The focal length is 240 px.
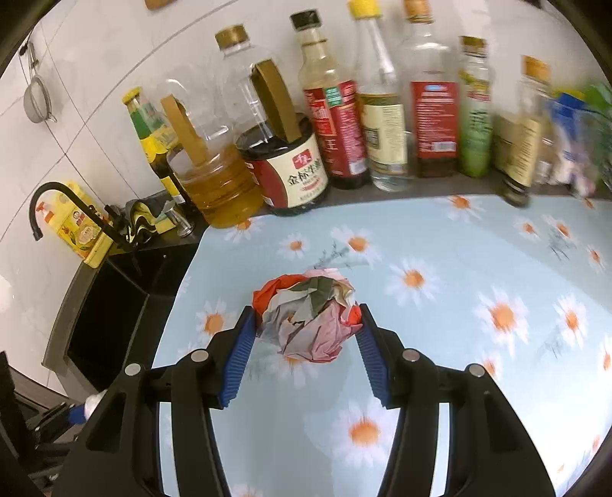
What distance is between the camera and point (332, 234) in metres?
0.281

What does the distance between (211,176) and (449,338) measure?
33.1 centimetres

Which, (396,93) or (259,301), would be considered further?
(396,93)

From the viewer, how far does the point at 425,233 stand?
24.0cm

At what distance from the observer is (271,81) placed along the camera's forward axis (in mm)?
186

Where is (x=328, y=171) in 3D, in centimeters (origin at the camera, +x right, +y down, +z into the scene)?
(3.5, -11.4, 31.2)

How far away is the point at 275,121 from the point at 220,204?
0.148m

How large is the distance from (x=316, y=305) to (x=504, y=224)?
0.886 ft

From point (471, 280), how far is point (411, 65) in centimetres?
24.2

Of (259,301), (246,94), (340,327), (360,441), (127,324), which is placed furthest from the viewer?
(127,324)

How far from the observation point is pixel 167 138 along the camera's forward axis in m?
0.300

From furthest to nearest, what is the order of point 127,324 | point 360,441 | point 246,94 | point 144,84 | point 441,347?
point 127,324 → point 144,84 → point 246,94 → point 441,347 → point 360,441

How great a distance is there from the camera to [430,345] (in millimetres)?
170

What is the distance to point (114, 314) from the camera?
0.486 meters

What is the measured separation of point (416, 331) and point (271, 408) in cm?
14.7

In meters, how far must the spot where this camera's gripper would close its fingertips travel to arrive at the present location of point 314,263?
0.136

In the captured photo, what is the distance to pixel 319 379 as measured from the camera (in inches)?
7.23

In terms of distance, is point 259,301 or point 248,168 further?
point 248,168

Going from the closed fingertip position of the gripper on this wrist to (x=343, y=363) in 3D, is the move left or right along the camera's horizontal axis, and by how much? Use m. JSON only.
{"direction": "right", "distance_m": 0.034}

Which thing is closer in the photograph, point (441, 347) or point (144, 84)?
point (441, 347)

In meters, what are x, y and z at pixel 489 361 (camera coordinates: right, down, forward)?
(0.161, 0.093, 0.139)

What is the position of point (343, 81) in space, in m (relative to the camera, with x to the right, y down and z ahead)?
(0.045, -0.190, 0.206)

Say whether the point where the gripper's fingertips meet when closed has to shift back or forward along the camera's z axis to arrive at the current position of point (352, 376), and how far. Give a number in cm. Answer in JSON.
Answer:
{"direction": "forward", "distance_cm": 4.8}

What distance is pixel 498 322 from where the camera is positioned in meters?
0.154

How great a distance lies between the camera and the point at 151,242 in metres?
0.415

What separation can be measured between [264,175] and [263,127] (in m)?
0.061

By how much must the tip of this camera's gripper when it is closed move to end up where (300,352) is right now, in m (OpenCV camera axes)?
(-0.002, 0.009, -0.029)
